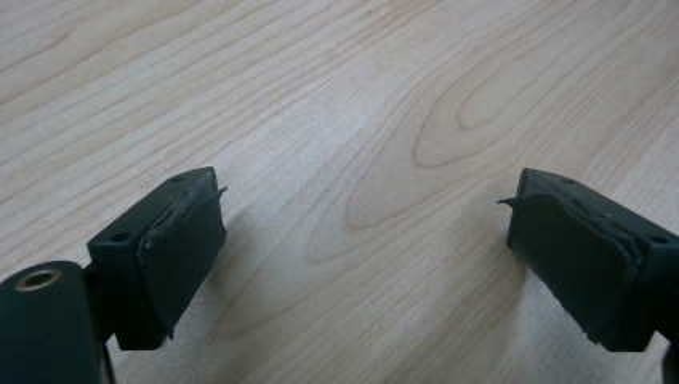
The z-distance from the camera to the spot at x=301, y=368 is nine centimetres.
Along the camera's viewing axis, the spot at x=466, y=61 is thirteen centimetres out.
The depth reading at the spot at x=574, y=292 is seven centimetres.
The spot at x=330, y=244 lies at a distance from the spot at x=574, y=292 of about six centimetres.
